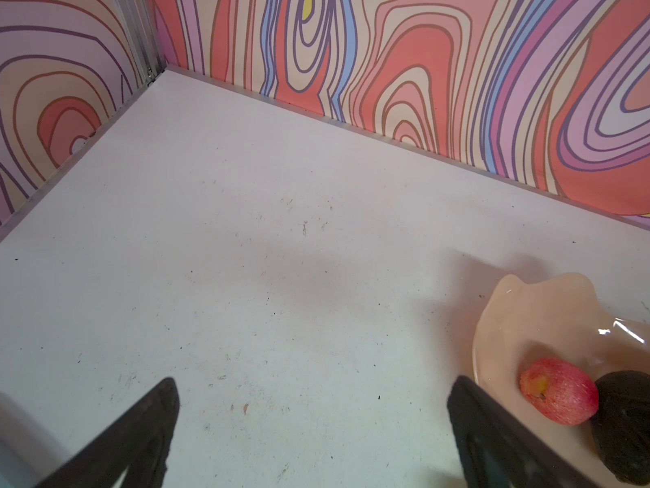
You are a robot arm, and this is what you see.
Query: Is the red fruit at [557, 387] more or less of a hazard to an arm working on the right side of the view than to one on the left?
Result: more
Query: Should a hand pushing the dark bumpy avocado toward the gripper rest on its left side, camera's view?
Result: no
Query: Which half of the photo could you skip when looking for the part of the bowl at [543, 319], right or left?
Result: left
